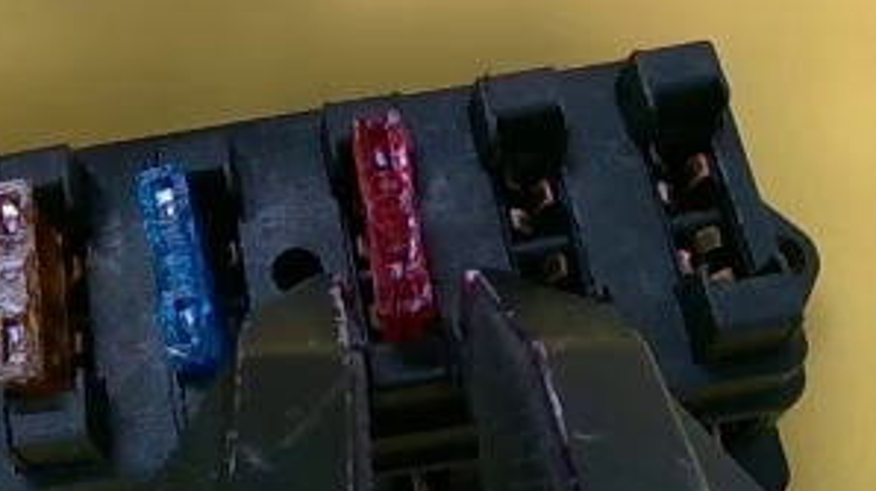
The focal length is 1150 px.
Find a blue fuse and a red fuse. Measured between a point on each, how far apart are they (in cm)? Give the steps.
Blue fuse: at (186, 304), depth ≈ 10.9 cm
Red fuse: at (383, 148), depth ≈ 11.5 cm
Gap across the image ≈ 2.4 cm
Depth gap = 11.5 − 10.9 = 0.6 cm
Straight-line distance = √(gap across the image² + depth gap²) = √(2.4² + 0.6²) = 2.5 cm
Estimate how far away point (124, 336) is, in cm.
11.3
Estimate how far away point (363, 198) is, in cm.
11.5
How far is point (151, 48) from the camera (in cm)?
15.6
